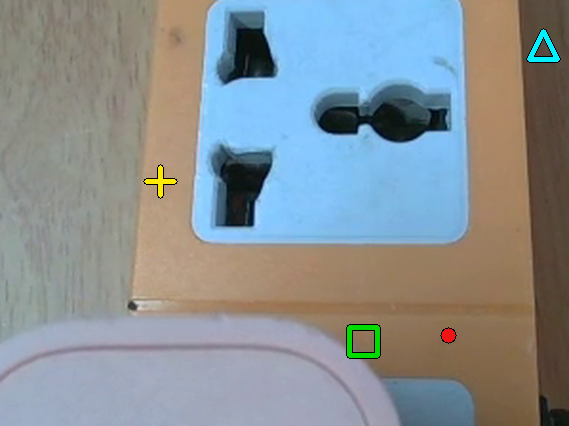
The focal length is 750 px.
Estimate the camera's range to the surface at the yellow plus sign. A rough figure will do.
about 9 cm
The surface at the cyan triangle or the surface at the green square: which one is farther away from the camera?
the surface at the cyan triangle
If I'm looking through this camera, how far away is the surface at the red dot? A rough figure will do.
about 9 cm
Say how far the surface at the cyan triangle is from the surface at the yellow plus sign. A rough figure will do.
about 7 cm
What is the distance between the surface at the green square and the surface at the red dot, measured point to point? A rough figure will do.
about 1 cm
